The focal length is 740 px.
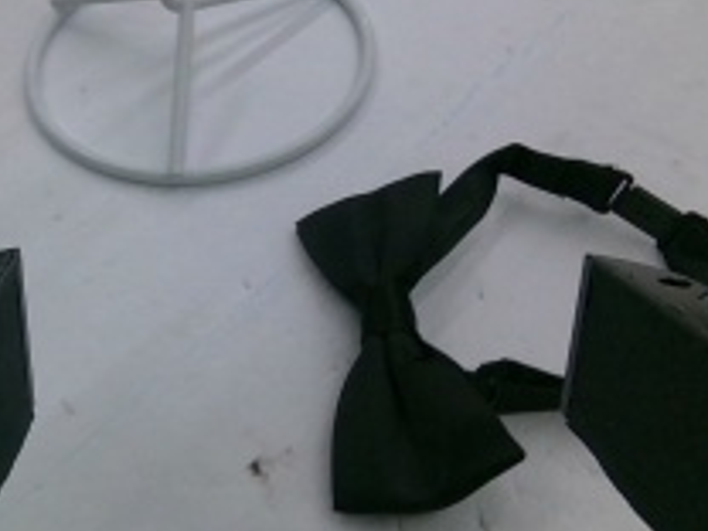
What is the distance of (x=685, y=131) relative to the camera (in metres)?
0.28

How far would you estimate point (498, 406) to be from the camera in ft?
0.68

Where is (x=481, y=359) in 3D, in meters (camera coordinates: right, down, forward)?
(0.035, 0.027, 0.222)

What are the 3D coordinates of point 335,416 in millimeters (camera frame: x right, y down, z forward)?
(-6, 40, 200)

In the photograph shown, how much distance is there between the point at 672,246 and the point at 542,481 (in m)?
0.08

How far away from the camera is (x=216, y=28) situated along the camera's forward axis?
0.30 metres

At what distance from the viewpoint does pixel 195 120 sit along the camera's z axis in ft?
0.88

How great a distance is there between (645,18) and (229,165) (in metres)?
0.18

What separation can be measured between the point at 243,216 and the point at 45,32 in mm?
127

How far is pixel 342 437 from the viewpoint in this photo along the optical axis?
0.641 ft

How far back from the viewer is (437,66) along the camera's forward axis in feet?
0.96

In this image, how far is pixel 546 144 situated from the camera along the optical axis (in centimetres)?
27.1

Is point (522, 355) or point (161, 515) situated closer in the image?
point (161, 515)

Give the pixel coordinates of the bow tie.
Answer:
(399, 362)

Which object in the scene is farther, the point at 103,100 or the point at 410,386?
the point at 103,100

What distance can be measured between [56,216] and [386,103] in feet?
0.41

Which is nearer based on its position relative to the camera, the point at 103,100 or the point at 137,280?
the point at 137,280

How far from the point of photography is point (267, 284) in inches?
9.11
